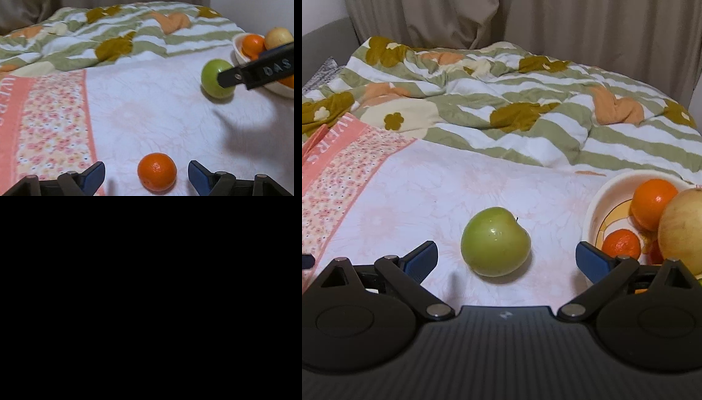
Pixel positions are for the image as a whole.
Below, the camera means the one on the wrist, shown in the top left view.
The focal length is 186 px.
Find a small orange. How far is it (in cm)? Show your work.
Location: (156, 172)
Edges: (139, 179), (176, 166)
Apparent span = sqrt((176 - 139)**2 + (179 - 166)**2) = 39 px
Real span ~ 3.6 cm
Depth = focal length * real span / apparent span = 186 * 3.6 / 39 = 17.2 cm
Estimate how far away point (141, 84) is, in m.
0.275
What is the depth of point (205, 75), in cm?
23.7
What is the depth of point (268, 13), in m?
0.730
